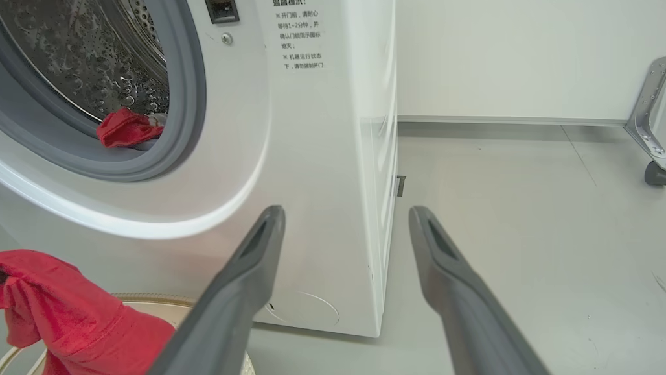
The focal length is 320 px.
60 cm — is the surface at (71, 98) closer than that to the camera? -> yes
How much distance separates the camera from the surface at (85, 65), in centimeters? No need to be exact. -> ~49 cm
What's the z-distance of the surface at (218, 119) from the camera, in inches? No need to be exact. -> ~11 in
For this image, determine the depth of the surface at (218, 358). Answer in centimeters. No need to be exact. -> ~6 cm
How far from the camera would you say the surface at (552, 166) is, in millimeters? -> ~724 mm
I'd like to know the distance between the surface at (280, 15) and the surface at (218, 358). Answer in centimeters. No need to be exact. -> ~19 cm
